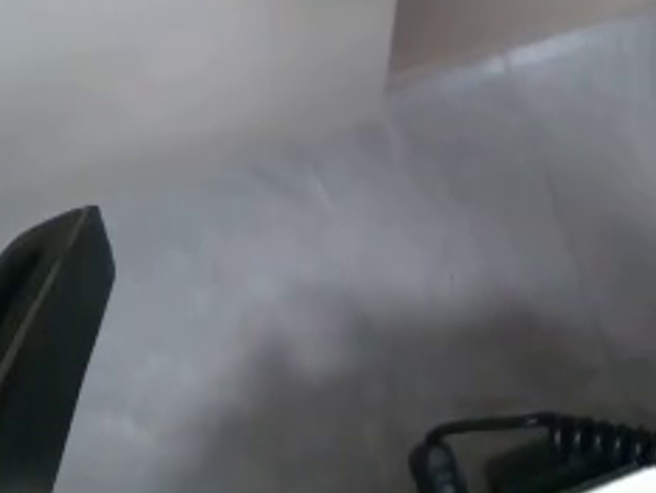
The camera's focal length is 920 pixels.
what depth is the point at (142, 181) at
(A) 58.7cm
(B) 32.9cm
Answer: (A)
I need the actual distance from the point at (119, 339) to the point at (617, 438), not the on-screen one.
(A) 18.5cm
(B) 39.2cm
Answer: (B)
What's the depth to the point at (114, 373)?
(A) 152.9cm
(B) 32.1cm
(C) 70.1cm
(D) 14.7cm
Answer: (C)
If I'm looking through this camera, how far away is the point at (268, 266)?
(A) 123.8cm
(B) 71.1cm
(C) 215.5cm
Answer: (B)
For the point at (617, 438) and the point at (119, 339), which is farther from the camera?
(A) the point at (119, 339)
(B) the point at (617, 438)
Answer: (A)
What's the distance from my viewpoint to the point at (623, 29)?
(A) 157.0cm
(B) 73.6cm
Answer: (B)
